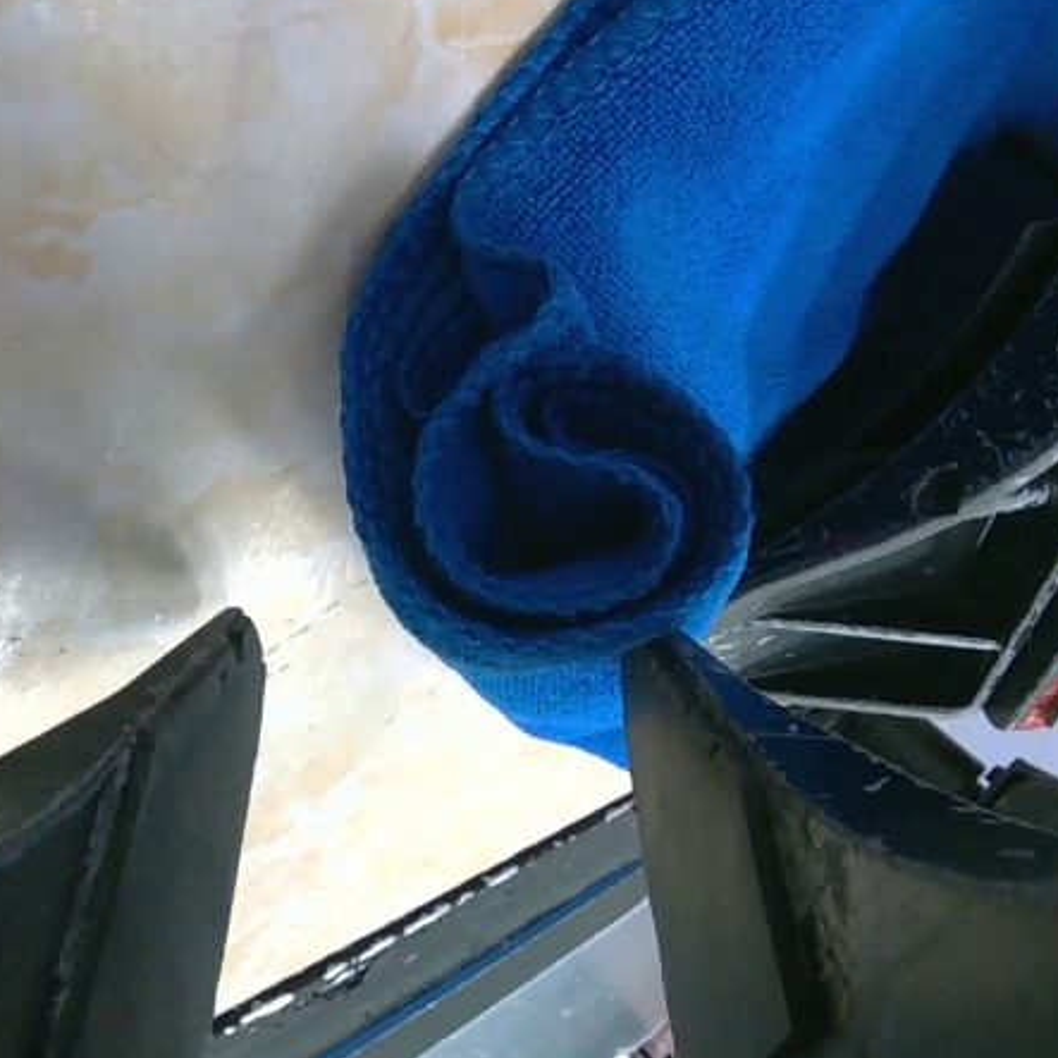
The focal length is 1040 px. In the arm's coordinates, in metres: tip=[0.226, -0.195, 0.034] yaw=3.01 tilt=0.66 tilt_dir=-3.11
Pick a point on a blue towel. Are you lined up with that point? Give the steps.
Blue towel: at (650, 228)
Going straight down, the gripper lands at: (439, 637)
Gap right in the image ≈ 0.045 m
Gap up in the image ≈ 0.045 m
Image right, in the arm's axes = (cos(yaw), sin(yaw)) = (cos(3.01), sin(3.01)) = (-0.991, 0.131)
Image up, in the arm's axes = (-sin(yaw), cos(yaw)) = (-0.131, -0.991)
Move = gap right × image right + gap up × image up = 0.045 × (-0.991, 0.131) + 0.045 × (-0.131, -0.991) = (-0.050, -0.039) m
Goal = tip + move = (0.226, -0.195) + (-0.050, -0.039) = (0.176, -0.234) m
Length of the move = √((-0.050)² + (-0.039)²) = 0.063 m
Lined up (within 0.02 m)? 0.063 ≥ 0.02, so no
